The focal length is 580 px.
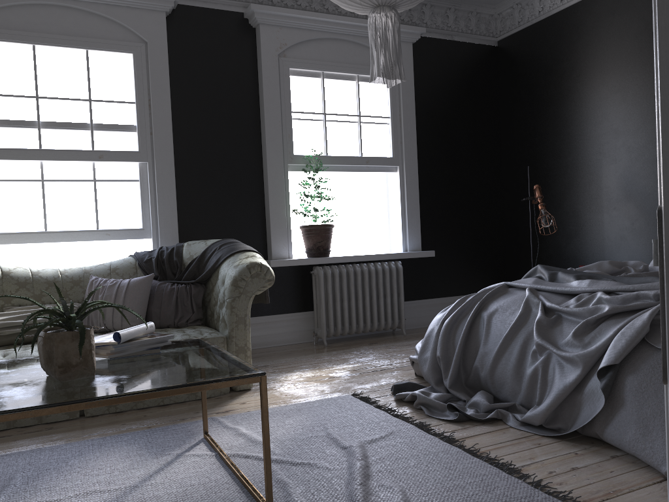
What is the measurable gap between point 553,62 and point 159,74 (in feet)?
14.2

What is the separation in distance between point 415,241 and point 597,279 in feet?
10.1

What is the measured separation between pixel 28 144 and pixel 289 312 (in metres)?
2.92

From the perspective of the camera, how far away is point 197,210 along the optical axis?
576 cm

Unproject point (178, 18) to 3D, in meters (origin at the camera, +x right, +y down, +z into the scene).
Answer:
(-1.53, -2.39, 5.67)

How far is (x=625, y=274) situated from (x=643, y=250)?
1817 mm

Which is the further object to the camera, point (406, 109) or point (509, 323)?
point (406, 109)

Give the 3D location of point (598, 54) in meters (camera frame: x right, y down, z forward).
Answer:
(2.76, -2.18, 6.07)

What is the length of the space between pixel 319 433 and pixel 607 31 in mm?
5186

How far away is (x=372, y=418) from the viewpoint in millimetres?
3431

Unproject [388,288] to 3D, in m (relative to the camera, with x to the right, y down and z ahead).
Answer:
(0.58, 0.28, 6.28)

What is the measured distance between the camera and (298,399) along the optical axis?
3943mm

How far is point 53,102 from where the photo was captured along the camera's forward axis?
16.8 ft

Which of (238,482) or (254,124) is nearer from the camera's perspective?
(238,482)

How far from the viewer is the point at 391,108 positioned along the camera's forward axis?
260 inches

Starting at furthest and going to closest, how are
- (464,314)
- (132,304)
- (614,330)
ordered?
(132,304), (464,314), (614,330)

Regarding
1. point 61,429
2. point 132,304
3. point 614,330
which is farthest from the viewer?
point 132,304

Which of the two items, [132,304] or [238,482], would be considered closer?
[238,482]

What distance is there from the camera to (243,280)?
4.24 m

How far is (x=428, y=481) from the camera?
2493 millimetres

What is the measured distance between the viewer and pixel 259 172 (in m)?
6.04

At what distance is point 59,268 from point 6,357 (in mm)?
1217

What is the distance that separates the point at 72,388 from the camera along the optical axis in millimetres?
2119
